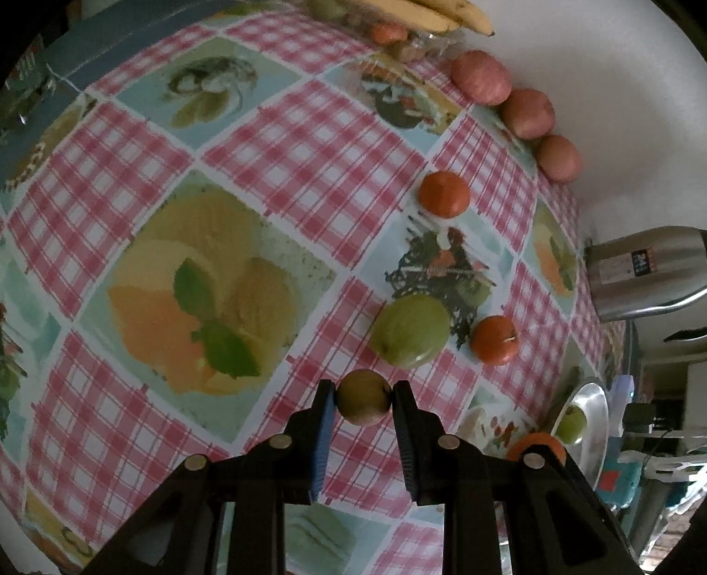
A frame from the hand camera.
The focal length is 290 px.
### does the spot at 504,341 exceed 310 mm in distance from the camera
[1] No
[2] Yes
1

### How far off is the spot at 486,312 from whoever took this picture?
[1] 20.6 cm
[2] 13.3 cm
1

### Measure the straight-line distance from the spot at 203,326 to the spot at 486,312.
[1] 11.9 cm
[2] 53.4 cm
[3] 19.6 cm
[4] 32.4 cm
3

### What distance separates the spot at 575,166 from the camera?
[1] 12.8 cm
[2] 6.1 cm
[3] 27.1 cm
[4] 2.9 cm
3

